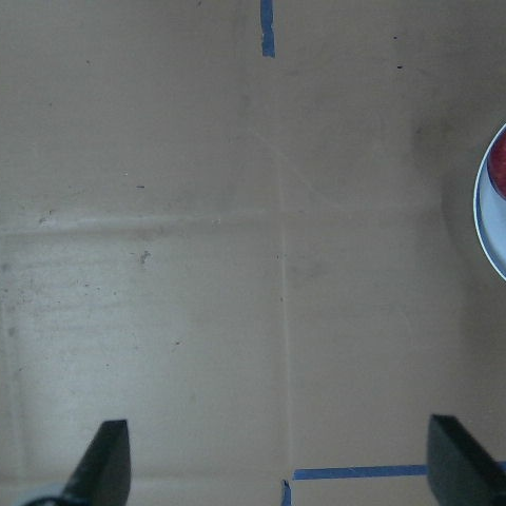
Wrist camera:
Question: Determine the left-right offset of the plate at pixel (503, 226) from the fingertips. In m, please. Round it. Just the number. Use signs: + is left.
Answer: -0.21

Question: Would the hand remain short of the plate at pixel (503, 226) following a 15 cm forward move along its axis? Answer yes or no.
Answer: yes

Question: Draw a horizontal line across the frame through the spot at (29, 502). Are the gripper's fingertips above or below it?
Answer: above

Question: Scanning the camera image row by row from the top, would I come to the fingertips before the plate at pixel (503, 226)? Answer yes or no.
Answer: no

